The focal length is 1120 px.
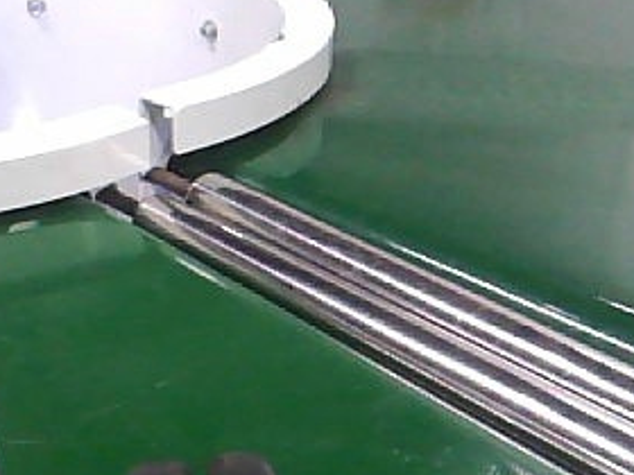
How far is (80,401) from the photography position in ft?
1.57

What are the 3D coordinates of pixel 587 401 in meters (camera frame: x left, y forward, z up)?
(-0.116, 0.500, -0.071)

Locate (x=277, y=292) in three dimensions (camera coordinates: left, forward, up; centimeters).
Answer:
(2.0, 57.7, -2.9)

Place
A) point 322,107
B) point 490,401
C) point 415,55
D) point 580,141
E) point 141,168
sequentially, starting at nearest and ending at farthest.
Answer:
point 490,401 → point 141,168 → point 580,141 → point 322,107 → point 415,55

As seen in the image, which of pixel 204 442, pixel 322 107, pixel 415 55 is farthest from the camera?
pixel 415 55

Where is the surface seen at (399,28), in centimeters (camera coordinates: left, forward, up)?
(-7.4, 104.0, 19.0)

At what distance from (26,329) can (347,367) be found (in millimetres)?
155

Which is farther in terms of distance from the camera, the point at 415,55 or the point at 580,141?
the point at 415,55

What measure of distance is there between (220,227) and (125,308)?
0.11m

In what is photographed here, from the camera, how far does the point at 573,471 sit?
17.98 inches

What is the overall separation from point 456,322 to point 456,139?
0.26m

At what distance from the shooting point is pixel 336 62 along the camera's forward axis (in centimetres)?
95.1

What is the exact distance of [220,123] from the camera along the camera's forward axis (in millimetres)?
728

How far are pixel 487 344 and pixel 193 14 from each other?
0.63 m

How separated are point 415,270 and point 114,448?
0.22m

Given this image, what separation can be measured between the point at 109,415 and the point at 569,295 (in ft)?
0.82

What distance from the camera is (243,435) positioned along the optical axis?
46.3cm

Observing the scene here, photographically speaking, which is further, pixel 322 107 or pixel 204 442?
pixel 322 107

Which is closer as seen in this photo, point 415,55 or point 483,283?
point 483,283

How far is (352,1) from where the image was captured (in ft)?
3.72

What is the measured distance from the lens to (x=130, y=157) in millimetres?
674

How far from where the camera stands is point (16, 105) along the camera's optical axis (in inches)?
45.11

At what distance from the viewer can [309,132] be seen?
797 mm
